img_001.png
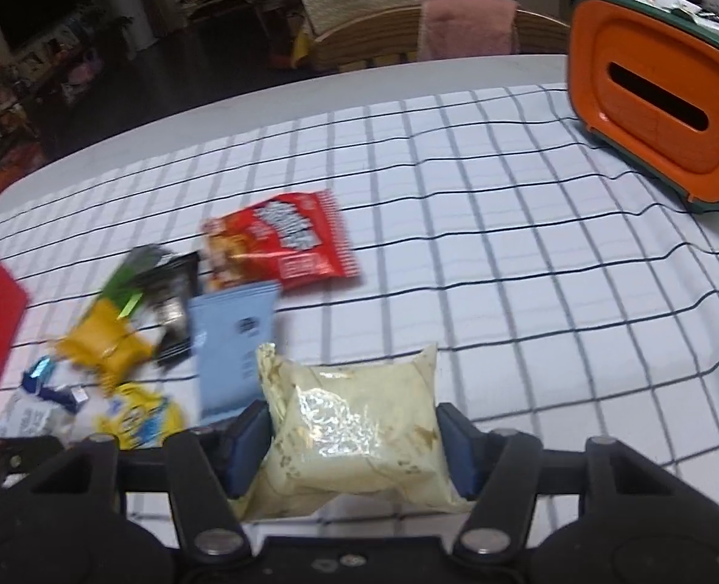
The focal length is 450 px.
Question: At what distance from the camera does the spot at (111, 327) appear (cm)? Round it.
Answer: 28 cm

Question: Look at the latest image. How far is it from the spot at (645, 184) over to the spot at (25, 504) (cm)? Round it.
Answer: 42 cm

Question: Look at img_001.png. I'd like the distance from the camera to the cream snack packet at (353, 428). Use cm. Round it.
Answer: 12 cm

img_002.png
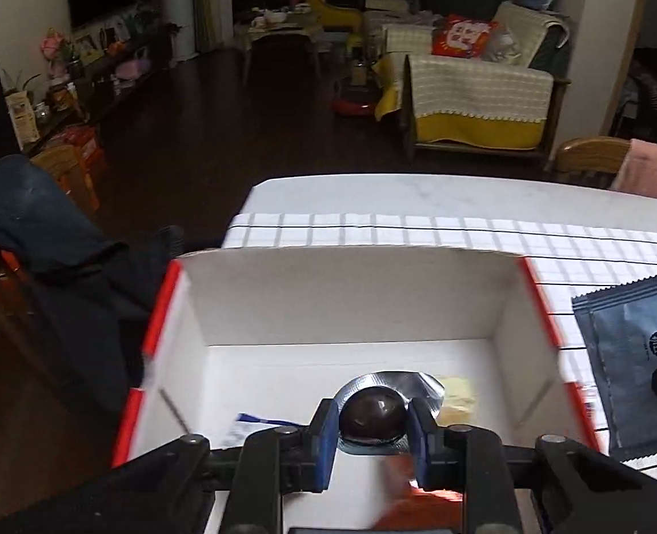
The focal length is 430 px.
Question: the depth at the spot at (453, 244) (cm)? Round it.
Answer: 50 cm

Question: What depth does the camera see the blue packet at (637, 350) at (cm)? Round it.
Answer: 15 cm

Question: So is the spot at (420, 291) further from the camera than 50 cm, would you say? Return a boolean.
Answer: false

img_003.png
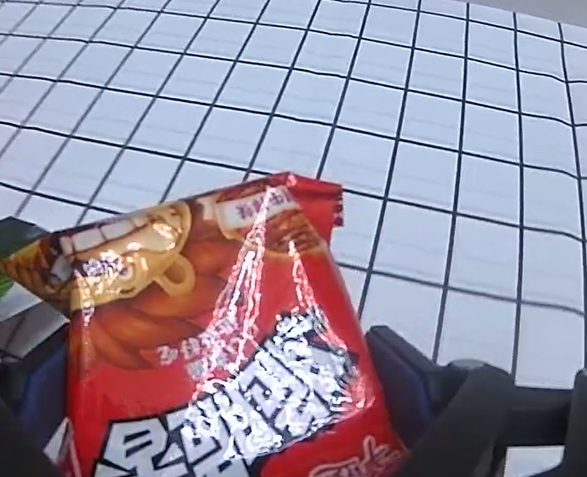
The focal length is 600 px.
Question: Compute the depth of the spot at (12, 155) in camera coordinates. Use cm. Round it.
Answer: 34 cm

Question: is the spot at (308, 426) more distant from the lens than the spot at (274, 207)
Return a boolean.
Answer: false

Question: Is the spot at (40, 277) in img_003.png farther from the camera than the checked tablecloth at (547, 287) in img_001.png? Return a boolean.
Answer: false

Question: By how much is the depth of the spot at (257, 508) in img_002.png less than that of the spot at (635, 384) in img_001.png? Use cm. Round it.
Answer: 16 cm

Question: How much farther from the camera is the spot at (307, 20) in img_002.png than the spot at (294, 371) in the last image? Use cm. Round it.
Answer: 301 cm

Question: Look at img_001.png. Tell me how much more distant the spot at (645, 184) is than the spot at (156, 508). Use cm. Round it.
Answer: 10 cm

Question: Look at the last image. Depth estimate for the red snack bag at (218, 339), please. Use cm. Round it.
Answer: 13 cm

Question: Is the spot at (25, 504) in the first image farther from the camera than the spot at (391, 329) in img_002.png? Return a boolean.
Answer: false

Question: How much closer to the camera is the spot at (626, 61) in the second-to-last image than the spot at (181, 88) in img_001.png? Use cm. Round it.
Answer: 97 cm

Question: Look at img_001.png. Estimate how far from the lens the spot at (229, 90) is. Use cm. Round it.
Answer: 241 cm

